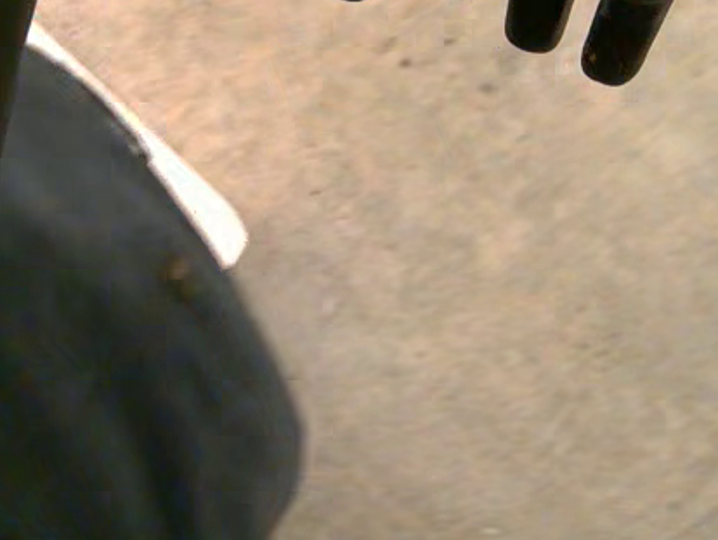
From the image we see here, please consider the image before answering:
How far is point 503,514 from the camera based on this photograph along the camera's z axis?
0.744m

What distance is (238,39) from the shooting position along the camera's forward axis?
0.594 m

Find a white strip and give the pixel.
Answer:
(186, 181)

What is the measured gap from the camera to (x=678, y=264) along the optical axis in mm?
641

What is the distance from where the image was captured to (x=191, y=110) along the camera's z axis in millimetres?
618

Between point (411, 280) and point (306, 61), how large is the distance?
8.92 inches

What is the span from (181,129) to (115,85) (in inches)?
2.84

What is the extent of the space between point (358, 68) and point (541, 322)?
0.296 metres

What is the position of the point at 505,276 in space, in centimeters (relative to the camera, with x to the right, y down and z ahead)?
(13.8, 0.6, 65.5)

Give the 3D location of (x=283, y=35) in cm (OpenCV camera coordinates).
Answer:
(-6.7, -20.7, 59.2)

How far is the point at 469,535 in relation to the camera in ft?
2.481

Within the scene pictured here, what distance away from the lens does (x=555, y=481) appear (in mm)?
727

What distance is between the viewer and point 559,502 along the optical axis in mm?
735

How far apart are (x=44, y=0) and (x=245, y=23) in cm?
18.6

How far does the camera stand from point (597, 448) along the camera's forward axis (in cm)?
71.0
